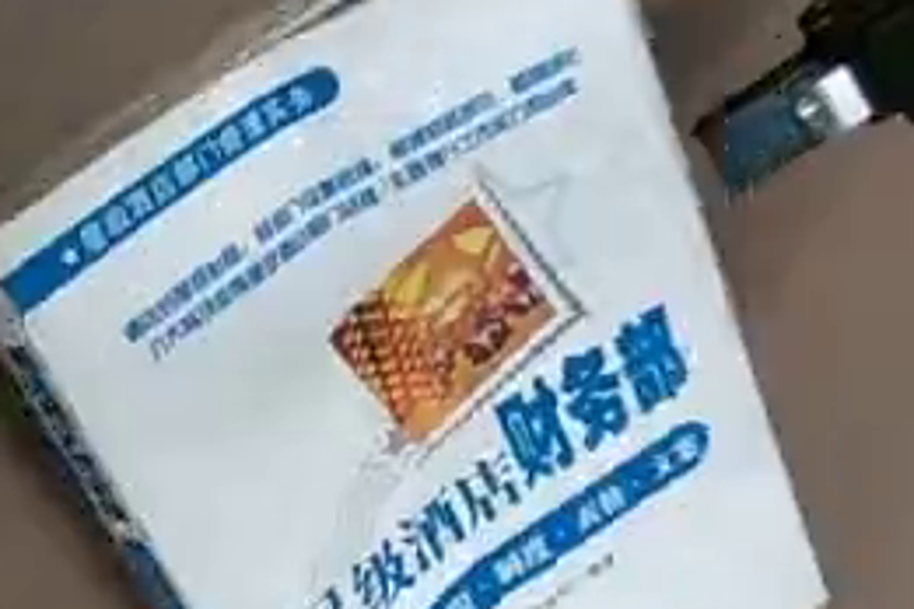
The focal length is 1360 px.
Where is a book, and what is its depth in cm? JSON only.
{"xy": [369, 337], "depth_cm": 32.9}
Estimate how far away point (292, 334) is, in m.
0.317
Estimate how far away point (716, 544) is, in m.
0.397
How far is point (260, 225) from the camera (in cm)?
30.7
